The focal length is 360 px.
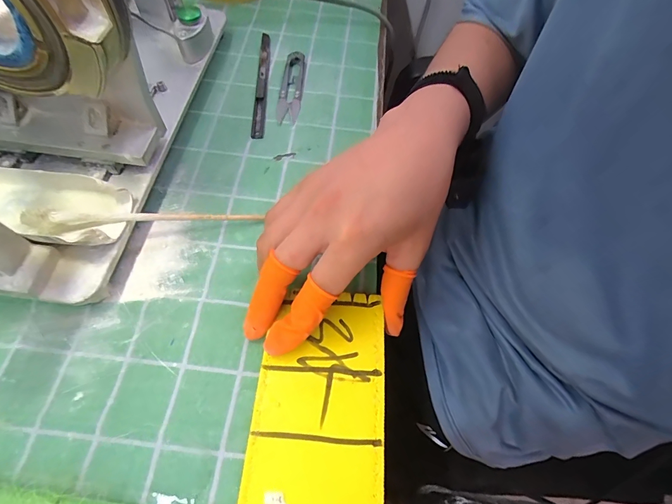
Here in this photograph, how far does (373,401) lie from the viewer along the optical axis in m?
0.22

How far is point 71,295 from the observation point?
9.39 inches

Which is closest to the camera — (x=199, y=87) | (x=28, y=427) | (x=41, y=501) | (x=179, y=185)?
(x=41, y=501)

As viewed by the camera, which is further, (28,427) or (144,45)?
(144,45)

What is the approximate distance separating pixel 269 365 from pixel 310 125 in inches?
9.20

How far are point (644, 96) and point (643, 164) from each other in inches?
1.49

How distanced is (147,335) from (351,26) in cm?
40.2

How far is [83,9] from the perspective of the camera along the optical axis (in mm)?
186

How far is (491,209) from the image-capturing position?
0.31 m

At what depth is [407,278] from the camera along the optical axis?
0.804 ft

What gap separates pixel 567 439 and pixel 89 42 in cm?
45.1

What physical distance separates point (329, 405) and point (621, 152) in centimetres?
23.6

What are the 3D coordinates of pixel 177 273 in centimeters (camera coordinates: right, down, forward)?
(-12.1, 1.7, 27.2)

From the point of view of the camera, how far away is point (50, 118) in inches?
11.27

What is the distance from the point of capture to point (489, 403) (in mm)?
320

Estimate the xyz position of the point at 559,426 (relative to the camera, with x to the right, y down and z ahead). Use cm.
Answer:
(19.4, 15.2, 31.1)

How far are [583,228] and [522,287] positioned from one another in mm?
70

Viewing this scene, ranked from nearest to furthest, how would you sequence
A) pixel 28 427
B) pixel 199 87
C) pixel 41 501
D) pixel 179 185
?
pixel 41 501, pixel 28 427, pixel 179 185, pixel 199 87

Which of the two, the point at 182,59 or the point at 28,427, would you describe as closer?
the point at 28,427

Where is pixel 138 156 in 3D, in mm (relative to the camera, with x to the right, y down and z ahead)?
(-150, -73, 272)

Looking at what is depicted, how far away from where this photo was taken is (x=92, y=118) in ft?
0.91

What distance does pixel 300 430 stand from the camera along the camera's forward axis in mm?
215

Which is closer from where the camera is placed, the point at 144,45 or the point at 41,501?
the point at 41,501
